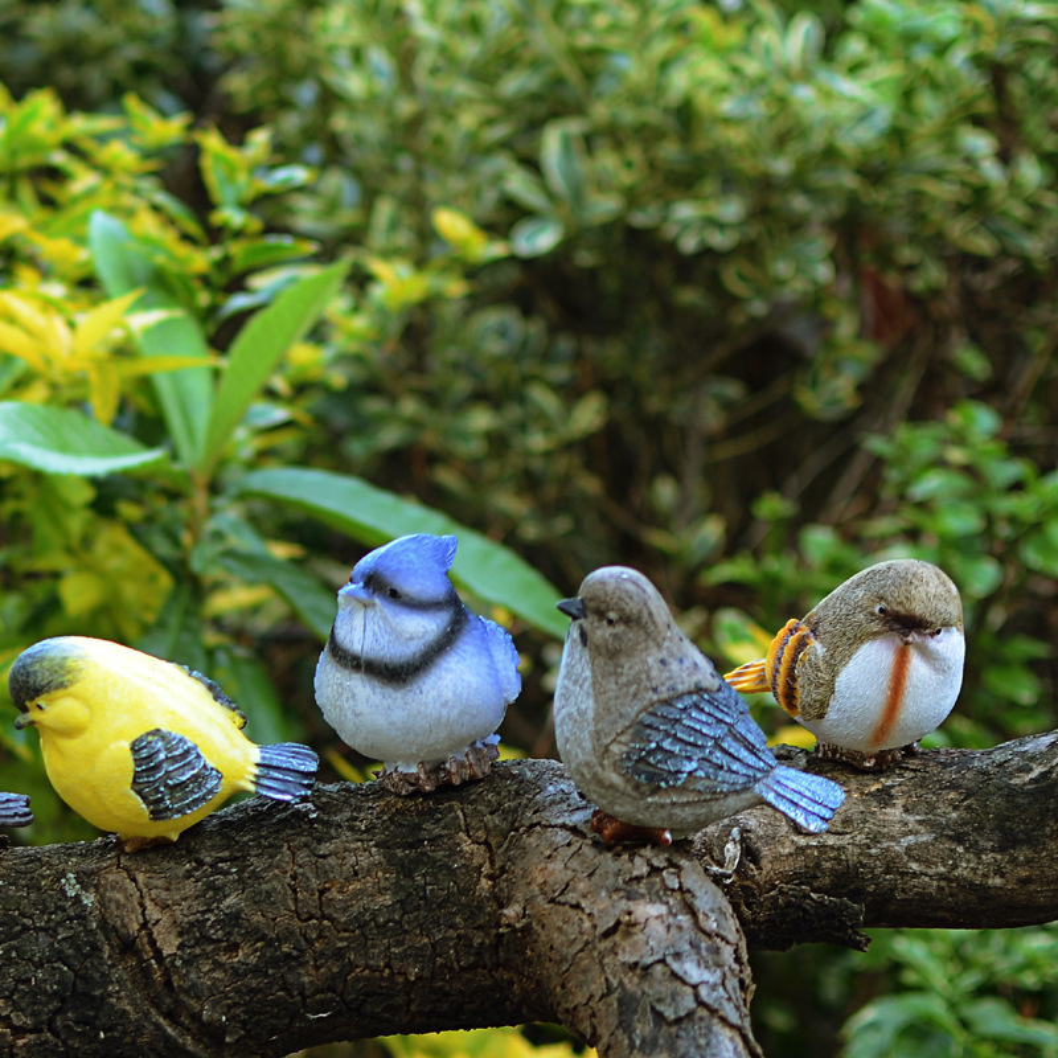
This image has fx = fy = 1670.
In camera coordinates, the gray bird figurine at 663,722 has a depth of 473 mm.
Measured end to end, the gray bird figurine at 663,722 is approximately 97 mm.
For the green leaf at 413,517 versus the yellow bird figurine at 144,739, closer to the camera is the yellow bird figurine.
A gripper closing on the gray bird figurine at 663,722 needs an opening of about 51 mm.
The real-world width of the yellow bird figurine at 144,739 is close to 53 mm.
